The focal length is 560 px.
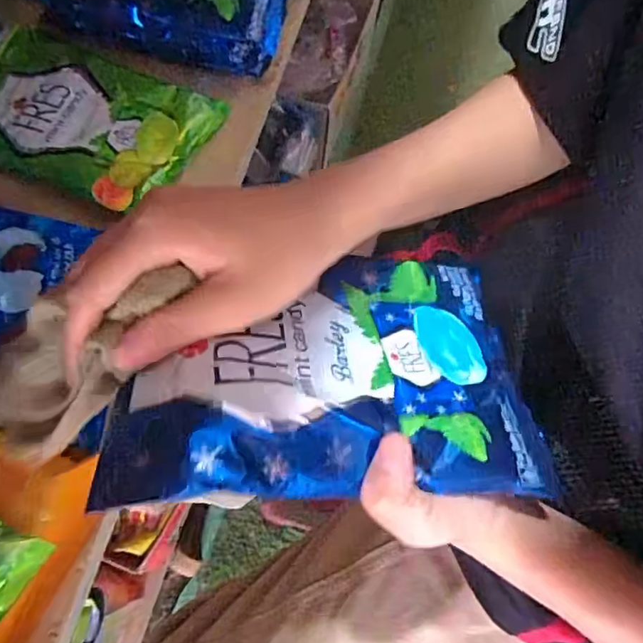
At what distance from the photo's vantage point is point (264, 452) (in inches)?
8.66

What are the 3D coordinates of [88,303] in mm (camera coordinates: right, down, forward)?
(-96, -7, 225)

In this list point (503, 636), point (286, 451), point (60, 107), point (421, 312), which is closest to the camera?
point (286, 451)

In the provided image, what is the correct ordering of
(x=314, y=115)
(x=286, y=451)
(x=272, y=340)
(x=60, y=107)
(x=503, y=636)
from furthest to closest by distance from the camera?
(x=314, y=115) > (x=60, y=107) > (x=503, y=636) > (x=272, y=340) > (x=286, y=451)

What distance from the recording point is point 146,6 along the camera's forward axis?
0.46 meters

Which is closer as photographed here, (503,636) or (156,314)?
(156,314)

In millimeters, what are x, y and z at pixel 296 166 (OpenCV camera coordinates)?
(-34, -206, 746)

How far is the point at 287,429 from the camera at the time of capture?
0.23 metres

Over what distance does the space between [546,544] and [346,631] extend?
0.19 meters

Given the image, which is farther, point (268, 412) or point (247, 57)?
point (247, 57)

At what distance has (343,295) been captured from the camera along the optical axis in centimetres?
28.5

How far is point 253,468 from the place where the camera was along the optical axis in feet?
0.71

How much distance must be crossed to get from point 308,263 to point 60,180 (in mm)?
306

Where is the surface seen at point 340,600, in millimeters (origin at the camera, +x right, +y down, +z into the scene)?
(13, 204, 404)

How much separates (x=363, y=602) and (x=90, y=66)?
0.49 metres

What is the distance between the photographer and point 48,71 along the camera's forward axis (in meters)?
0.48

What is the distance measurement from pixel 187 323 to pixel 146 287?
2.3 centimetres

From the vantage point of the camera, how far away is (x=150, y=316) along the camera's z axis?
0.769 ft

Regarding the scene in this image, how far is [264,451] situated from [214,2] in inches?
15.83

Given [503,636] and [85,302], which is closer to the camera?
[85,302]

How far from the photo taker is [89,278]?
226 millimetres

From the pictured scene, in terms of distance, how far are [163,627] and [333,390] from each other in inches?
13.88

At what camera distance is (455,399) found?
0.27 meters
